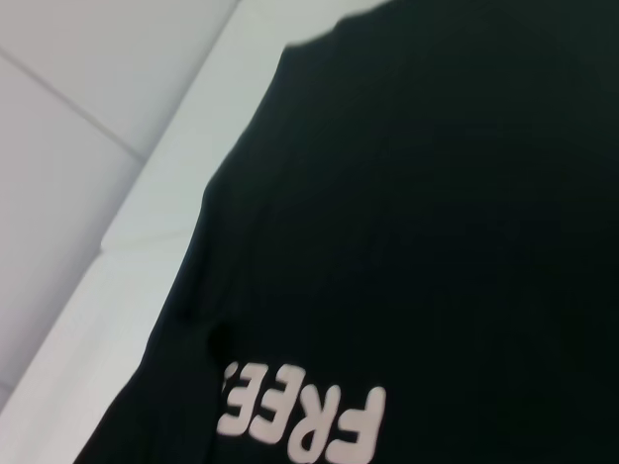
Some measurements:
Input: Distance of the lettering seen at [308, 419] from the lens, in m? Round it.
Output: 0.39 m
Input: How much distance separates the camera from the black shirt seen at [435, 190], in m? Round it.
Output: 0.44 m
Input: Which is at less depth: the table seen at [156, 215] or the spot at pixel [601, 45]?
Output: The spot at pixel [601, 45]
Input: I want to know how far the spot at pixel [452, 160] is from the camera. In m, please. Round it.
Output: 0.45 m
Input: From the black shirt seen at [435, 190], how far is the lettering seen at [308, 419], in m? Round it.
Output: 0.18 m
